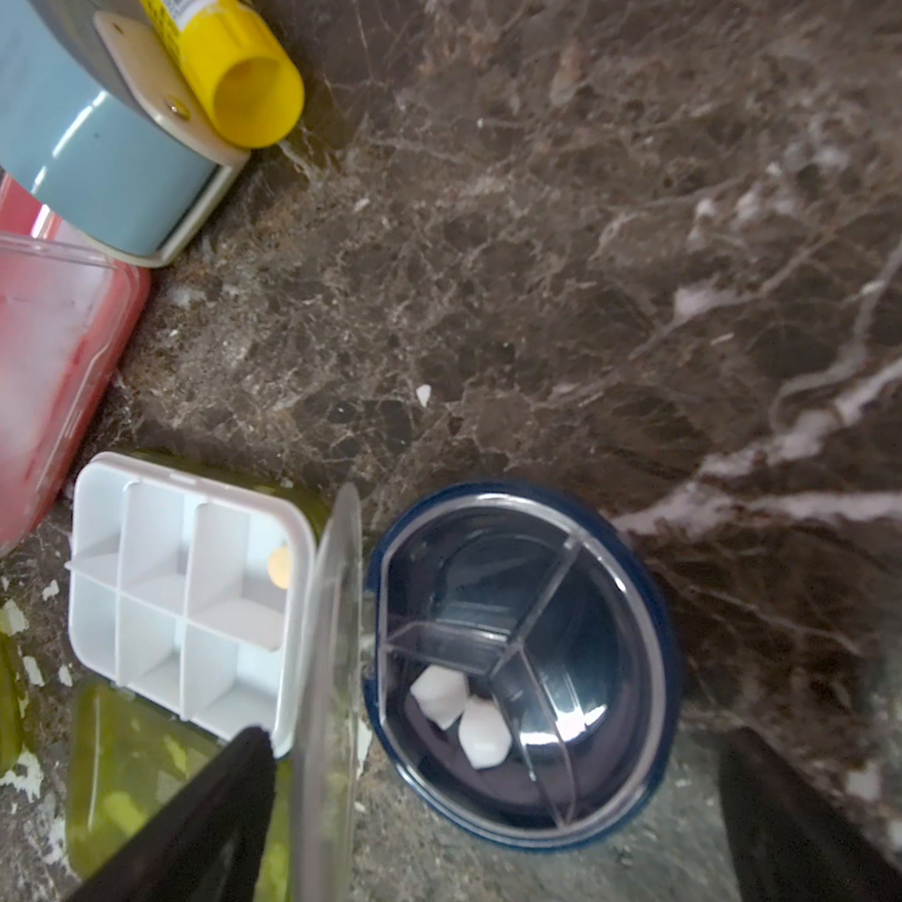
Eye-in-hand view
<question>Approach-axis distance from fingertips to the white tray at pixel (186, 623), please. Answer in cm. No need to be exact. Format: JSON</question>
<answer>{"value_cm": 5}</answer>
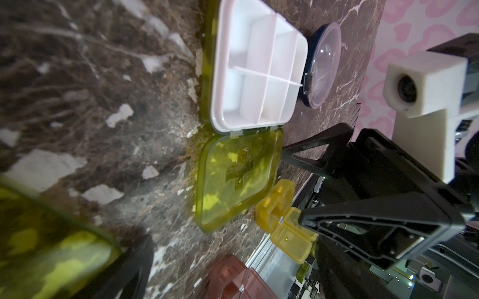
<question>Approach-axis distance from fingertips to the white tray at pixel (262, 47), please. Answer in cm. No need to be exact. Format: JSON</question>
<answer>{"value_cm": 5}</answer>
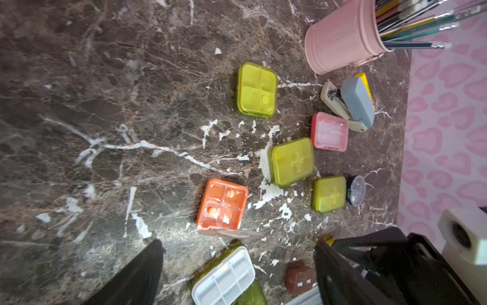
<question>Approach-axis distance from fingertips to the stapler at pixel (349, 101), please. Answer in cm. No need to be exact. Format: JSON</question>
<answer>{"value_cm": 28}</answer>
